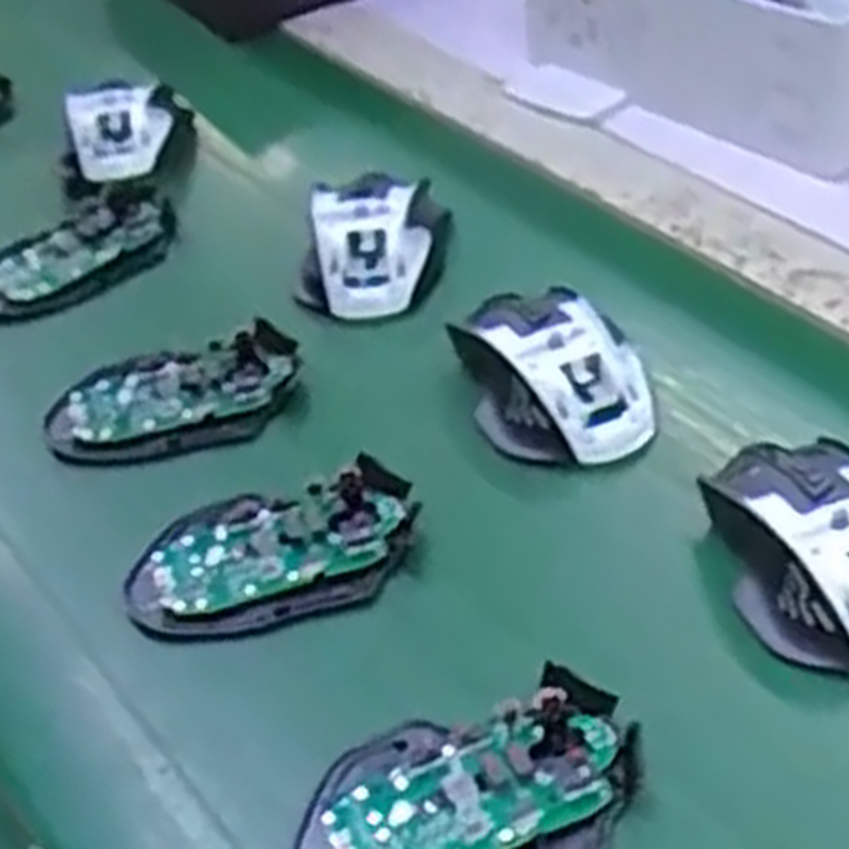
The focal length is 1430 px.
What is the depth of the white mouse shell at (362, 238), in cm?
72.3
